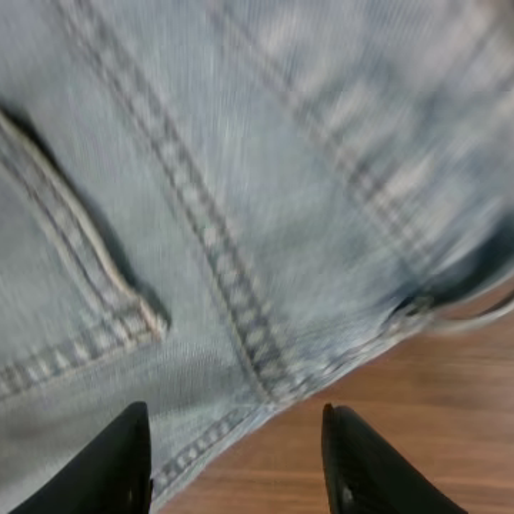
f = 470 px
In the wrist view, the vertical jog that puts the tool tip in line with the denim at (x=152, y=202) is 2.2 cm up.
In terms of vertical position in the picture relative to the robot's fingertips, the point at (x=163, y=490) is further down.
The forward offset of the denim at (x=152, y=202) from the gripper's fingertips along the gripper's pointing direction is 8.0 cm.
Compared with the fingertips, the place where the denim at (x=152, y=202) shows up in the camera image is higher.
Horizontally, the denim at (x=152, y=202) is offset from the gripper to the left.
